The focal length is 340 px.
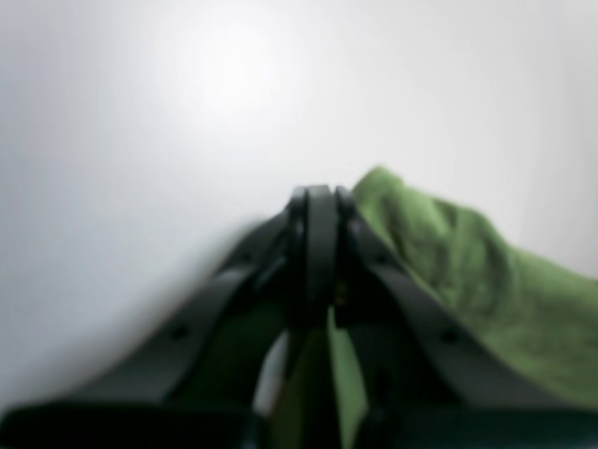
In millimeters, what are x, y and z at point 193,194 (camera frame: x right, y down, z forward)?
(-36, -10, 119)

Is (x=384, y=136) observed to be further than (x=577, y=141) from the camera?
No

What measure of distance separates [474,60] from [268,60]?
121 mm

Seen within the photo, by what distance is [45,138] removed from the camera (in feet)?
0.330

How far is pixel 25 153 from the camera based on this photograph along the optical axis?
0.325ft

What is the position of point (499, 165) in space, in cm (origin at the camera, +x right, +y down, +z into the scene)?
(11.6, -3.4, 19.0)

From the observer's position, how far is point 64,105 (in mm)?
102

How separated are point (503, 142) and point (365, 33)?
10.6 centimetres

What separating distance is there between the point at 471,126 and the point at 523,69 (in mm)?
61

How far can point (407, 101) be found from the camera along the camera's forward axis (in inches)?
6.25

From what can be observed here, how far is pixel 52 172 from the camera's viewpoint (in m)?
0.102

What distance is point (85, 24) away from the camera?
102 millimetres

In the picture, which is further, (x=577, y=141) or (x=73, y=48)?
(x=577, y=141)

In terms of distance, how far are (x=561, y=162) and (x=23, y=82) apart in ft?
0.929

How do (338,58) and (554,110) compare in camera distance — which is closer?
(338,58)

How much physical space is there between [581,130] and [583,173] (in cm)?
3.1

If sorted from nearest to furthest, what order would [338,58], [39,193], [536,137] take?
[39,193]
[338,58]
[536,137]

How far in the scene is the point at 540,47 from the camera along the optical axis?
0.203 meters

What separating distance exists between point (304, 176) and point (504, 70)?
0.472 feet

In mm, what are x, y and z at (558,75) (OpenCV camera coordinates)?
(170, -97, 213)

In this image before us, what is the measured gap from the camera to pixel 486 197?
0.613 feet

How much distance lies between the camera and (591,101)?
0.234 metres

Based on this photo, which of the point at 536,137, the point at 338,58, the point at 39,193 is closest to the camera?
the point at 39,193
